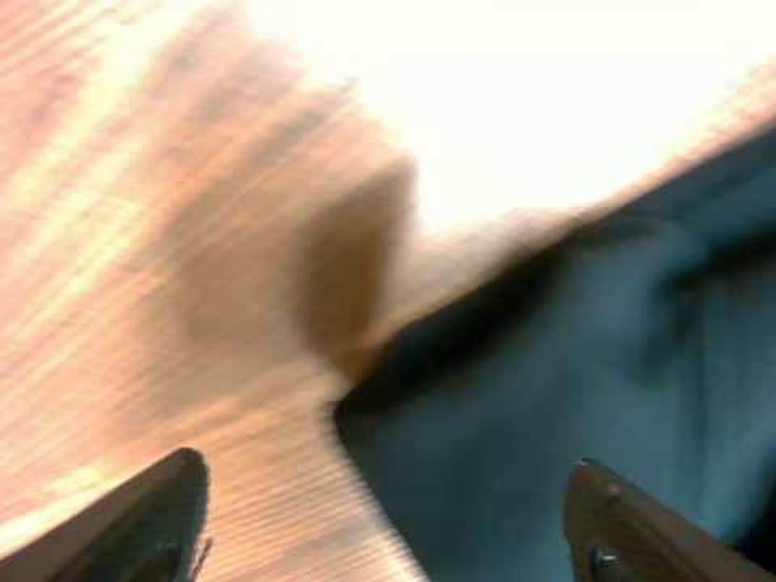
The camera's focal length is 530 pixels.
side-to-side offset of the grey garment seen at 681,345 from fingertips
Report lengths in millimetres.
105 right
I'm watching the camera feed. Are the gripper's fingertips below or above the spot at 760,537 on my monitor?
above
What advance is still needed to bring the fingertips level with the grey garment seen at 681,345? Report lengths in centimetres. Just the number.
8.9
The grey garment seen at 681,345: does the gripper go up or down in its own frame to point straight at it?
down
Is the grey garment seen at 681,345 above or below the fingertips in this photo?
above
